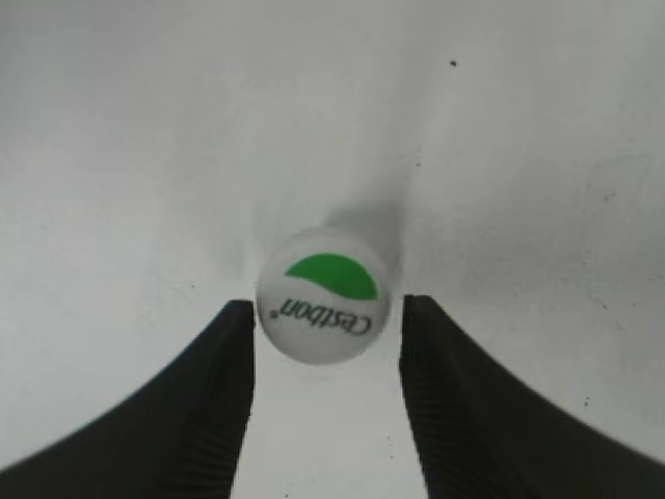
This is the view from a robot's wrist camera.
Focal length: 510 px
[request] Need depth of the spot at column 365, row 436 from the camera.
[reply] About 14.4 centimetres.
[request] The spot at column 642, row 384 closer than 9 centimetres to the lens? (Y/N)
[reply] N
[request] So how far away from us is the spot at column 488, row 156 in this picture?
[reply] 12.6 centimetres or so.
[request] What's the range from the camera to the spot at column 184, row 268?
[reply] It's 13.8 centimetres away.
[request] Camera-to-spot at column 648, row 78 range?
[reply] It's 12.0 centimetres away.
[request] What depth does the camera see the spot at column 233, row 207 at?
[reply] Around 13.3 centimetres.
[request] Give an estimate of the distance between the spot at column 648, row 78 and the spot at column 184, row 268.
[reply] 12.4 centimetres or so.
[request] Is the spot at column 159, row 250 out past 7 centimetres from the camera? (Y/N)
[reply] Y
